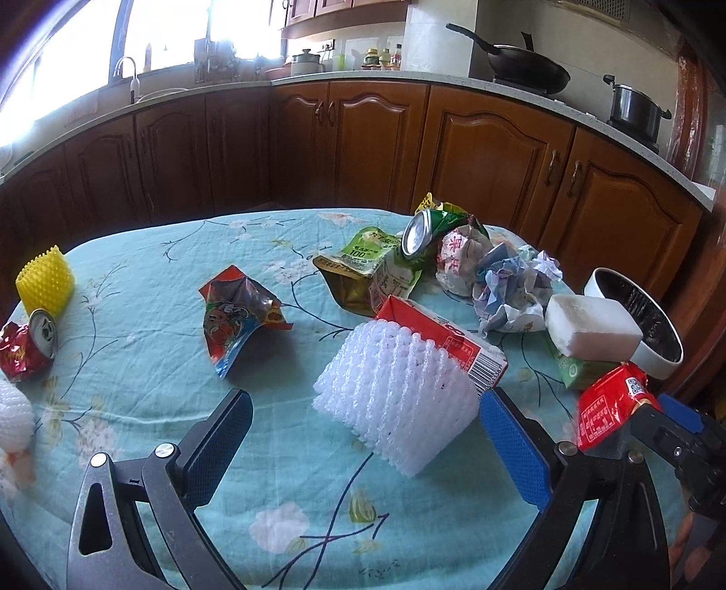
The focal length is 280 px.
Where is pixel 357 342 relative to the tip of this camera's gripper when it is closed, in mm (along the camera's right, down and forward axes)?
(-4, -18, 15)

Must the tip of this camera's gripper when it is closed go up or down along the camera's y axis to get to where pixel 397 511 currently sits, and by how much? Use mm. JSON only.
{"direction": "down", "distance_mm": 81}

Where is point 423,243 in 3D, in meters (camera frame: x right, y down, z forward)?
(0.055, -0.064, 0.261)

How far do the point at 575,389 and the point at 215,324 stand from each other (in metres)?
0.299

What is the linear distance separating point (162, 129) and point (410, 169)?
1.107 metres

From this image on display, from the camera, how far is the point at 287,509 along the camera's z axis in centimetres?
12.7

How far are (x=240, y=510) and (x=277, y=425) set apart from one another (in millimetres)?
64

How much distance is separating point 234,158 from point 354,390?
57.94 inches

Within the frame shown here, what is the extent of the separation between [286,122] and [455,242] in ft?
4.241

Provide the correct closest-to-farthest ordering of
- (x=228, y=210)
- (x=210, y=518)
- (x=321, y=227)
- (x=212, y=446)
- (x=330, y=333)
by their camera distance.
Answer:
(x=212, y=446) < (x=210, y=518) < (x=330, y=333) < (x=321, y=227) < (x=228, y=210)

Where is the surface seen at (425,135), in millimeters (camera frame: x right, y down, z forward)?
(188, -555, 761)

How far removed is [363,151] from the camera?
0.939m

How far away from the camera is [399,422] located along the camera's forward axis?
0.125 meters

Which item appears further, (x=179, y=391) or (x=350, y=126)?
(x=350, y=126)

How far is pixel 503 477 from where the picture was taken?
14.7cm

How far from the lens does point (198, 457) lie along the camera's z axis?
0.209 ft

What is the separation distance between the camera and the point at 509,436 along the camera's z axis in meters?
0.084

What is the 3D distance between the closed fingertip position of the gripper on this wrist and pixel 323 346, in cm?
9.9

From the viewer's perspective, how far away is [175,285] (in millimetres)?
259

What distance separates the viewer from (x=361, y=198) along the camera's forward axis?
106.7 cm

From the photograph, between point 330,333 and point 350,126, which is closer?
point 330,333

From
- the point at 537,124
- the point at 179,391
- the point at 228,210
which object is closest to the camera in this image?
the point at 179,391

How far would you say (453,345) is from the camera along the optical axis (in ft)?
0.525

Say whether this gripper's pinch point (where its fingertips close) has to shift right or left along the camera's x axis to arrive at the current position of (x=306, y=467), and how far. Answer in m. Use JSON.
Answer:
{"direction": "left", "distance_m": 0.036}

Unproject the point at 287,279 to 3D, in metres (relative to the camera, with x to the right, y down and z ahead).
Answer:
(-0.081, -0.032, 0.283)

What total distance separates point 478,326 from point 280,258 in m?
0.224

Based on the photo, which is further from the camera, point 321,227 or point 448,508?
point 321,227
